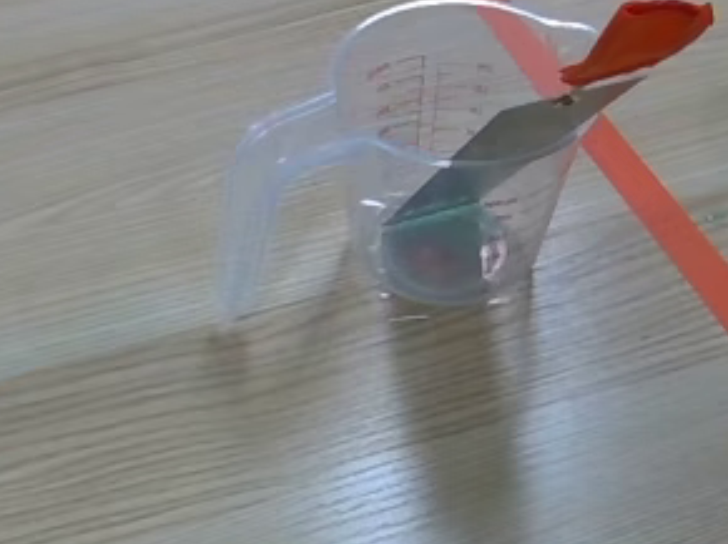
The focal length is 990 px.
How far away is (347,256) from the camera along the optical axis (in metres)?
0.403

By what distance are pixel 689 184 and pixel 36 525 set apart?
29.8cm

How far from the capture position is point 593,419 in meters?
0.353

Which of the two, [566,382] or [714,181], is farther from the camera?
[714,181]

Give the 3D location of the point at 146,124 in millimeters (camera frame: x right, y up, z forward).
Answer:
(-101, 68, 455)

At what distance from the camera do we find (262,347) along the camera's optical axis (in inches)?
14.59

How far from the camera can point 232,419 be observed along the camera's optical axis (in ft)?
1.142

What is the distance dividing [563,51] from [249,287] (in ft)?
0.466

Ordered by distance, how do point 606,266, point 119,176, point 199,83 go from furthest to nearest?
point 199,83
point 119,176
point 606,266

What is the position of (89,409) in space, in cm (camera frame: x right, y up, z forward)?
(-10.0, -5.0, 35.0)

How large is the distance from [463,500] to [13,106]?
0.286m

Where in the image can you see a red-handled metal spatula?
(578, 88)

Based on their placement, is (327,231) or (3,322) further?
(327,231)

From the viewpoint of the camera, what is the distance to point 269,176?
33.6 centimetres

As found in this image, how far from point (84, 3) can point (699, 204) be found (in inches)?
12.67

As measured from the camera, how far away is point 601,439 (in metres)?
0.347

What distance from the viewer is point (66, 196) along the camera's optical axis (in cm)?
42.4

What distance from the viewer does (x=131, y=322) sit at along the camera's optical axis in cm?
37.8
